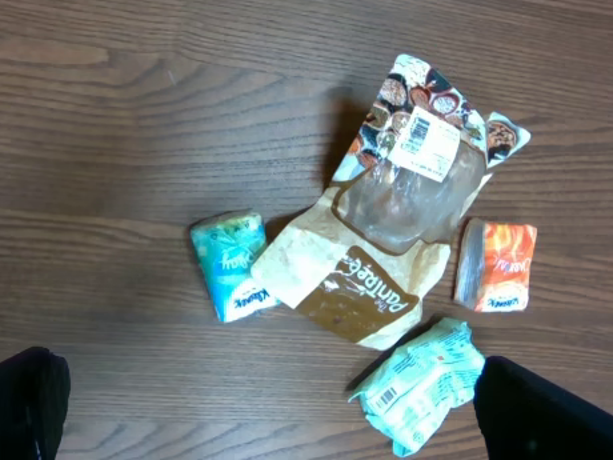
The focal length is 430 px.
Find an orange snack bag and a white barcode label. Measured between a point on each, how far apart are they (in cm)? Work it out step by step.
Orange snack bag: at (496, 255), depth: about 35.1 cm
White barcode label: at (424, 148), depth: about 29.6 cm
Offset in the image plane: about 11.1 cm
Depth offset = 35.1 - 29.6 = 5.5 cm
Distance = sqrt(offset in the image plane^2 + depth offset^2) = sqrt(11.1^2 + 5.5^2) = 12.4 cm
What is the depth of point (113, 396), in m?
0.338
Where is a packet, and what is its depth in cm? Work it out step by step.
Position in the image: (421, 384)
Opposite edges: (376, 428), (470, 341)
Apparent size = sqrt((470 - 376)^2 + (428 - 341)^2) = 128 px
Physical size: about 10.8 cm
Distance from the camera = focal length * physical size / apparent size = 430 * 10.8 / 128 = 36.3 cm
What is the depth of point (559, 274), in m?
0.399
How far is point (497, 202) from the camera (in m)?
0.381
